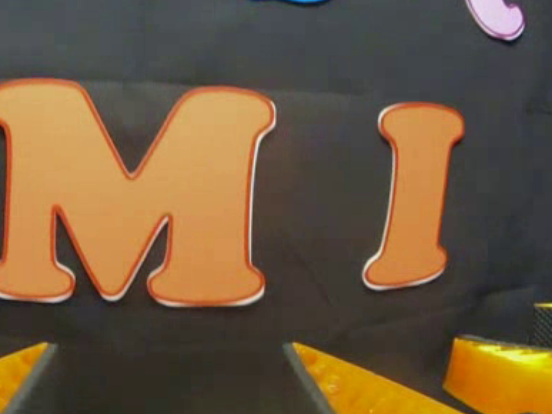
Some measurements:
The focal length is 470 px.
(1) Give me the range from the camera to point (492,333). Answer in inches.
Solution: 26.4 in
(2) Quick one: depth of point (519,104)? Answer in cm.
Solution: 72.9 cm
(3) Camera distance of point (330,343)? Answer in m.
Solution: 0.696 m
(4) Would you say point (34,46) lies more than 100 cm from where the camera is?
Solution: no
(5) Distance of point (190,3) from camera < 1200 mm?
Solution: yes
